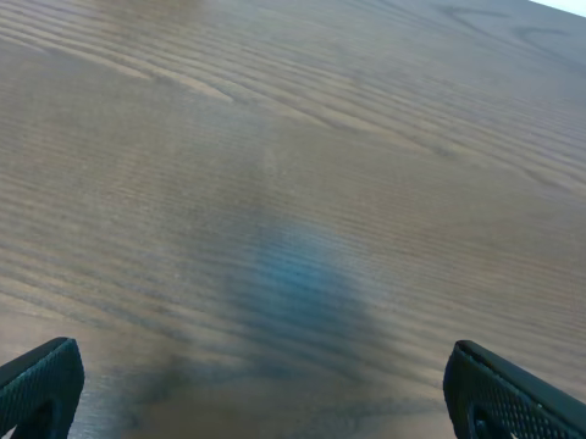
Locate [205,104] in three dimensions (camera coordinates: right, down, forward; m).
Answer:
(-0.063, -0.083, 0.282)

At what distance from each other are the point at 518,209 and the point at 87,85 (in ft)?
1.06

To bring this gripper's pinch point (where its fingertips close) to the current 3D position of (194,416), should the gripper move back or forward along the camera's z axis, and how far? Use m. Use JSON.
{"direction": "forward", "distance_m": 0.078}

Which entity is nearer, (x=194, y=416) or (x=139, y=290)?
(x=194, y=416)

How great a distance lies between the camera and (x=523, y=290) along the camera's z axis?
26.4 cm

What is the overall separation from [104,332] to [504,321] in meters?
0.23

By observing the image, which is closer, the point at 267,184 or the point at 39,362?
the point at 39,362

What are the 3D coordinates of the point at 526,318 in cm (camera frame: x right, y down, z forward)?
(14.2, 6.1, 25.2)

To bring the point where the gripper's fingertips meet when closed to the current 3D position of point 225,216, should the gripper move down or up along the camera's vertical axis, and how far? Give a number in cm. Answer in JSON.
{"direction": "up", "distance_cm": 3.6}

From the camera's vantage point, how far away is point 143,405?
169 mm

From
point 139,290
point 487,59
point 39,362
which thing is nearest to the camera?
point 39,362

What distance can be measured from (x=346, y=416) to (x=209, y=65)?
26.1cm

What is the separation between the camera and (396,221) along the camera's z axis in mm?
268

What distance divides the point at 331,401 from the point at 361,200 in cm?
13.0

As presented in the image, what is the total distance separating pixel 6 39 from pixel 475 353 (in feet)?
1.12

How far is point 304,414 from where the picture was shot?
0.19m

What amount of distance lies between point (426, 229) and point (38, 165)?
0.24m

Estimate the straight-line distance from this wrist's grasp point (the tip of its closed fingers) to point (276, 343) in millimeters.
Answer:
110

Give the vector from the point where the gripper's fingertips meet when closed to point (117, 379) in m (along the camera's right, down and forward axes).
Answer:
(-0.070, 0.039, 0.077)

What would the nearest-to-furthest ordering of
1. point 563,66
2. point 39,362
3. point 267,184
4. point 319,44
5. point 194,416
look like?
1. point 39,362
2. point 194,416
3. point 267,184
4. point 319,44
5. point 563,66

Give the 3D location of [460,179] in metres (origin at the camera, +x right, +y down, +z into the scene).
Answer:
(0.125, -0.030, 0.309)

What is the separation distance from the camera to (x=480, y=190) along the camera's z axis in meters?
0.31

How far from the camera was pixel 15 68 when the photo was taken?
25.3cm

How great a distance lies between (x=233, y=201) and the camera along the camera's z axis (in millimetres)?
242

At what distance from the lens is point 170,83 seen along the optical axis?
284 mm

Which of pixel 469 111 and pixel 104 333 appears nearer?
pixel 104 333

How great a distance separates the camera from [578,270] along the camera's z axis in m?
0.29
